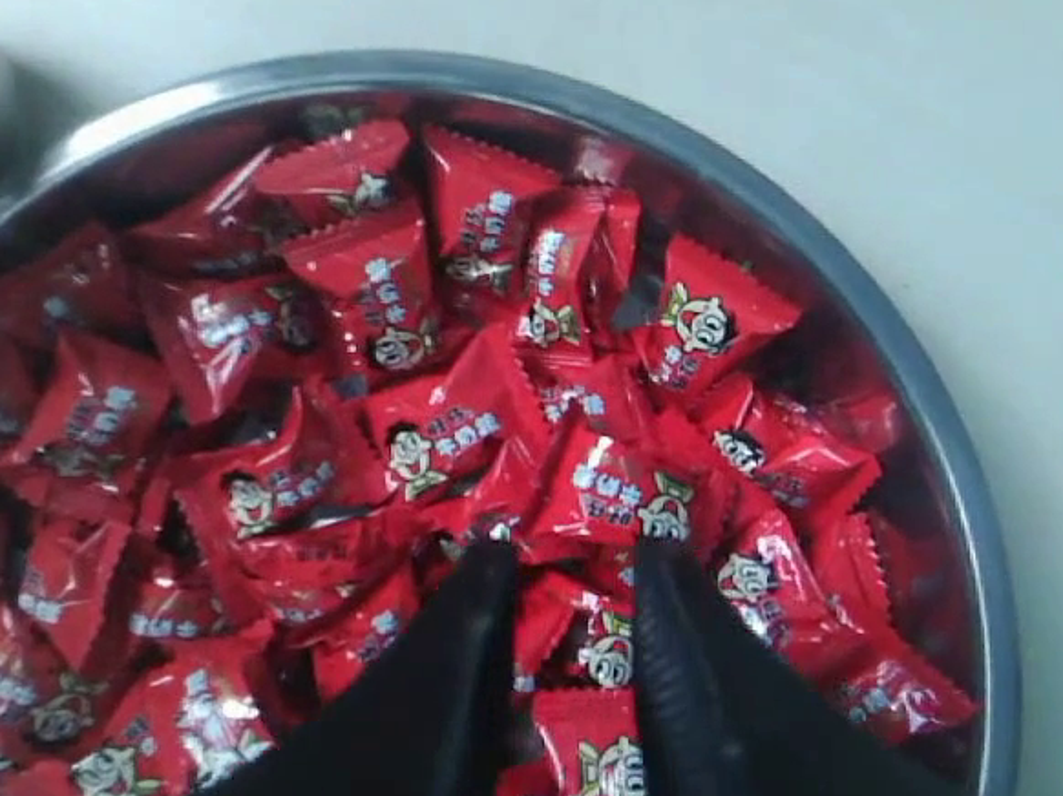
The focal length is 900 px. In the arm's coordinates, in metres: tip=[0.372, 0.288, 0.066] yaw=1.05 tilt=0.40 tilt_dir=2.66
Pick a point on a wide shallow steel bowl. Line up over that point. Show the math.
Wide shallow steel bowl: pixel (152, 152)
Going straight down, the gripper lands at: (577, 540)
Offset right in the picture ≈ -0.082 m
Offset up in the picture ≈ 0.073 m
Picture right, in the arm's axes = (cos(yaw), sin(yaw)) = (cos(1.05), sin(1.05)) = (0.498, 0.867)
Picture up, in the arm's axes = (-sin(yaw), cos(yaw)) = (-0.867, 0.498)
Move = offset right * picture right + offset up * picture up = -0.082 * (0.498, 0.867) + 0.073 * (-0.867, 0.498) = (-0.104, -0.035) m
New position = tip + move = (0.372, 0.288) + (-0.104, -0.035) = (0.268, 0.253) m
Length of the move = sqrt((-0.104)^2 + (-0.035)^2) = 0.110 m
Lined up already (within 0.02 m)? 0.110 >= 0.02, so no
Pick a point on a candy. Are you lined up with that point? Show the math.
Candy: pixel (720, 316)
Going straight down, the gripper lands at: (577, 540)
Offset right in the picture ≈ 0.029 m
Offset up in the picture ≈ 0.044 m
Picture right, in the arm's axes = (cos(yaw), sin(yaw)) = (cos(1.05), sin(1.05)) = (0.498, 0.867)
Picture up, in the arm's axes = (-sin(yaw), cos(yaw)) = (-0.867, 0.498)
Move = offset right * picture right + offset up * picture up = 0.029 * (0.498, 0.867) + 0.044 * (-0.867, 0.498) = (-0.024, 0.047) m
New position = tip + move = (0.372, 0.288) + (-0.024, 0.047) = (0.348, 0.335) m
Length of the move = sqrt((-0.024)^2 + 0.047^2) = 0.053 m
Lined up (within 0.02 m)? 0.053 >= 0.02, so no
